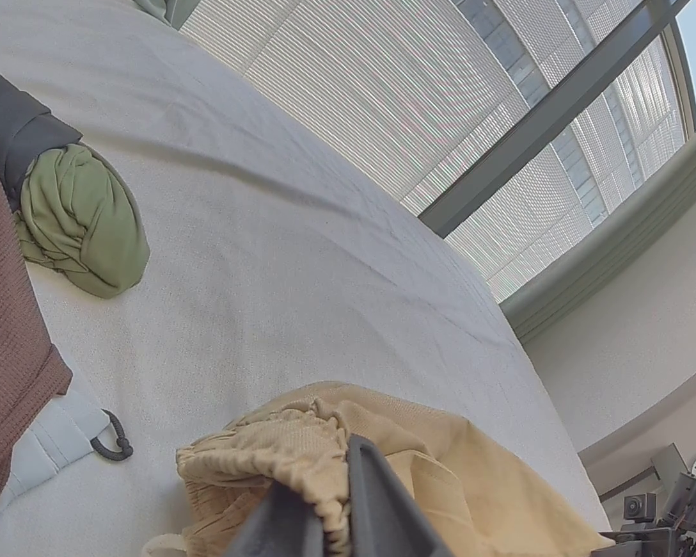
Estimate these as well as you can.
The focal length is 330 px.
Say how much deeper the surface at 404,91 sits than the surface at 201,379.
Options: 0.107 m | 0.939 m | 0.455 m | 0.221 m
0.939 m
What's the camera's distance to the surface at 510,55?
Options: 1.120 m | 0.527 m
1.120 m
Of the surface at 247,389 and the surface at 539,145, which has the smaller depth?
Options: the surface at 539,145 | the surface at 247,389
the surface at 247,389
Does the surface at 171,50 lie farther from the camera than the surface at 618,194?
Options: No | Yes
No
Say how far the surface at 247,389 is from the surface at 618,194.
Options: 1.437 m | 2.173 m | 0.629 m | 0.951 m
2.173 m
